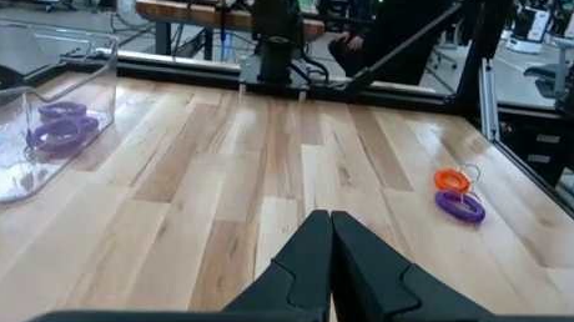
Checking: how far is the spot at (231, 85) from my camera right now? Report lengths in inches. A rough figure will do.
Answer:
29in, roughly.
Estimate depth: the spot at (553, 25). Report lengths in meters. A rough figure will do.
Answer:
The depth is 3.49m.
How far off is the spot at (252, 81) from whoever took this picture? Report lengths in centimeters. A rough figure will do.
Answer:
It's about 72cm away.
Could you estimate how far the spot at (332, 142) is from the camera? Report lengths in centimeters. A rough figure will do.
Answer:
Approximately 57cm.
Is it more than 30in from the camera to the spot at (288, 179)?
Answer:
nope
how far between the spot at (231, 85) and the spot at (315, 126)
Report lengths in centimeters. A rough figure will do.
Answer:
Roughly 21cm in a straight line.
